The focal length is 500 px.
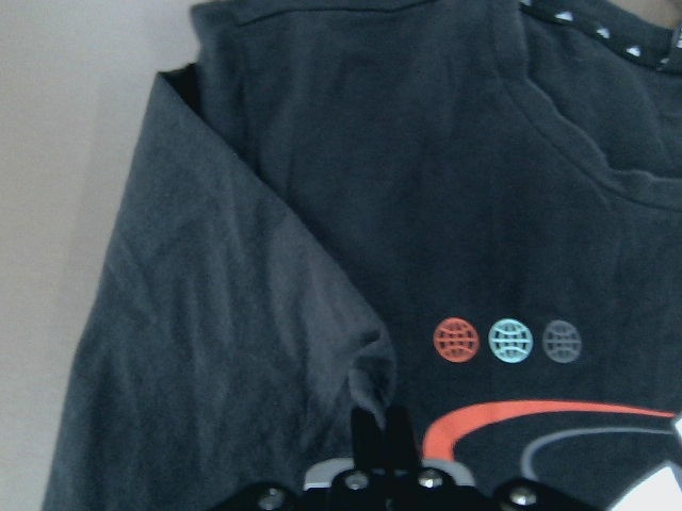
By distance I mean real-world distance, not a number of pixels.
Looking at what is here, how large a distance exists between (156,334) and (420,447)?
0.109 metres

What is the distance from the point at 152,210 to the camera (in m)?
0.199

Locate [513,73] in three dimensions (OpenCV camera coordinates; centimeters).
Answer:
(8.9, -9.5, 25.6)

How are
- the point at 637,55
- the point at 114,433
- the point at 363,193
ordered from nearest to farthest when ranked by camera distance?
1. the point at 114,433
2. the point at 363,193
3. the point at 637,55

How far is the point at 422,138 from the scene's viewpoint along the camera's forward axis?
0.792 feet

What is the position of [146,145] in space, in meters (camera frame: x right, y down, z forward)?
(-0.081, -0.047, 0.207)

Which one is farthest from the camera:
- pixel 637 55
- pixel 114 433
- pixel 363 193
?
pixel 637 55

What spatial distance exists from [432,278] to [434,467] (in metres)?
0.117

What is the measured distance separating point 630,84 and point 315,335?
0.716 ft

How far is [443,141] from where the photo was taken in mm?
242

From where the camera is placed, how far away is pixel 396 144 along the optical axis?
0.784 ft

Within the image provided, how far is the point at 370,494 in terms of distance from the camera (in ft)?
0.343

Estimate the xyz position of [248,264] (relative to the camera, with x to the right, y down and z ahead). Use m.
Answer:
(-0.037, 0.002, 0.199)

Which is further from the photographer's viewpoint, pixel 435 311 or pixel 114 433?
pixel 435 311

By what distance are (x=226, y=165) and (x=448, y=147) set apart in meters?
0.107

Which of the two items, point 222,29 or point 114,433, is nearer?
point 114,433

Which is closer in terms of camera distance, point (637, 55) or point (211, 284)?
point (211, 284)

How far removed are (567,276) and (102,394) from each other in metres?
0.204

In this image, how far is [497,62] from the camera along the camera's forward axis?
25.6 centimetres

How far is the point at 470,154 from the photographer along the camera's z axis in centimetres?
24.3

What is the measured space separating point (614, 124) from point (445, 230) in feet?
0.373

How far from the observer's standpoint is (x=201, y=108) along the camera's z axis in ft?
0.713

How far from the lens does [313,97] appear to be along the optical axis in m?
0.234
